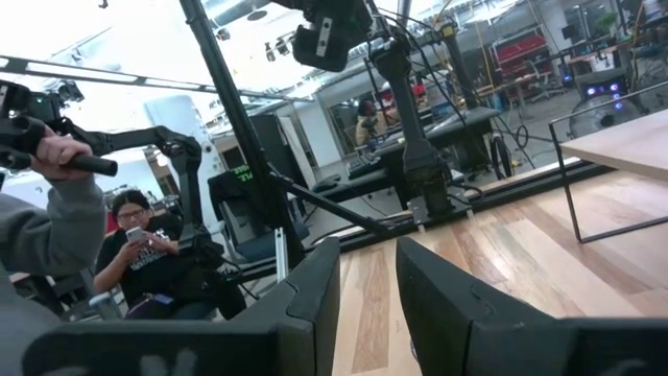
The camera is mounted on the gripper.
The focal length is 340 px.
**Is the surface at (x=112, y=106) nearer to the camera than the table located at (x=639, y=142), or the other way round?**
the table located at (x=639, y=142)

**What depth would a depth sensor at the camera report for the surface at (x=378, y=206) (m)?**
1.31 meters

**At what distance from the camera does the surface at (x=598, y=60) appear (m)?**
3.53 meters

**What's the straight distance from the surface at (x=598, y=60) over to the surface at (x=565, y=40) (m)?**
0.41 meters

